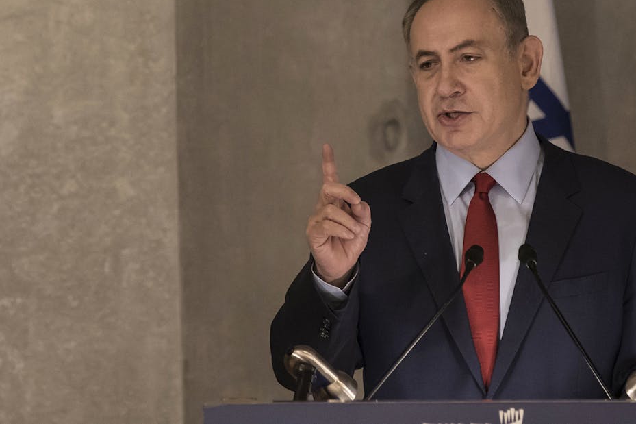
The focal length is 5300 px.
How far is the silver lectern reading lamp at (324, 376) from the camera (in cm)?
639.5
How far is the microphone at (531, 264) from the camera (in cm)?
648.6
